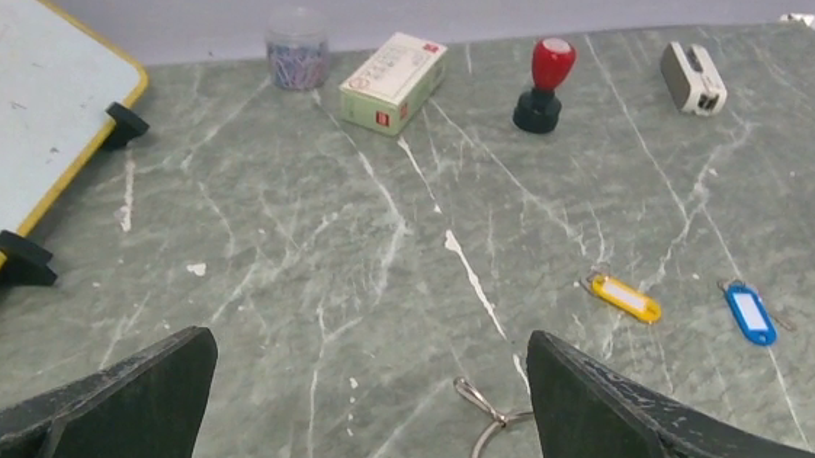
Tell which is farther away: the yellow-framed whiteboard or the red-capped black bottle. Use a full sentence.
Given the yellow-framed whiteboard and the red-capped black bottle, the farther one from the lens is the red-capped black bottle.
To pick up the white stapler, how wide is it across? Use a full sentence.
From the image, the width of the white stapler is estimated at 0.049m.
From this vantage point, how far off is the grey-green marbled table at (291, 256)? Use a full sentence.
The estimated depth of the grey-green marbled table from the camera is 0.393m.
